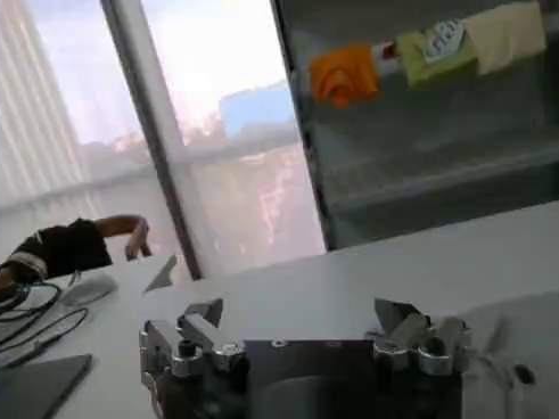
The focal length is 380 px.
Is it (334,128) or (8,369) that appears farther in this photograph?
(334,128)

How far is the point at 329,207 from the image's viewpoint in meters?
1.169

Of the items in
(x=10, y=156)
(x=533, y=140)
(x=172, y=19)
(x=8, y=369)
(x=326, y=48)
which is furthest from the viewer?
(x=10, y=156)

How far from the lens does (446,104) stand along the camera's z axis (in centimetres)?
143.8

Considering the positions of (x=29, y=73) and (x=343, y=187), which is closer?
(x=343, y=187)

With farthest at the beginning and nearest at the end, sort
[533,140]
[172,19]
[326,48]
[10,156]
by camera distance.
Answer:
[10,156] > [172,19] > [326,48] > [533,140]

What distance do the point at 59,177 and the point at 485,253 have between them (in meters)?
1.973

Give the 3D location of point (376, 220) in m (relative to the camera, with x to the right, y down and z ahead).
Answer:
(0.397, 0.045, 1.547)

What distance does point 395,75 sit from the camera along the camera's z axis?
1.430 m

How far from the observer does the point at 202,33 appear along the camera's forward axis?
163.7 centimetres

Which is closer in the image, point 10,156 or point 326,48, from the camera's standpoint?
point 326,48

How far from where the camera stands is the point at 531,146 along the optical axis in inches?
47.12

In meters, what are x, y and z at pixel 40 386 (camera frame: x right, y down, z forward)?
(-0.287, 0.213, 0.442)

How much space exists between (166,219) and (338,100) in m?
1.148

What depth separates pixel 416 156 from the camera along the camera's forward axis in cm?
143.4

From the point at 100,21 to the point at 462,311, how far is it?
1.875m

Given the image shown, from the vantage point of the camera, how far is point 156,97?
1731 mm

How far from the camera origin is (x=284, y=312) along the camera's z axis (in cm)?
49.0

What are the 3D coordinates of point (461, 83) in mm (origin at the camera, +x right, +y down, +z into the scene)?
(685, -473, 1416)

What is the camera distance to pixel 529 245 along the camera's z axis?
0.500 meters

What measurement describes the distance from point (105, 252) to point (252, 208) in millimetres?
702

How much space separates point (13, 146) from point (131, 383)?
1922mm

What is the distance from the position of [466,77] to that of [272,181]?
2.934 ft
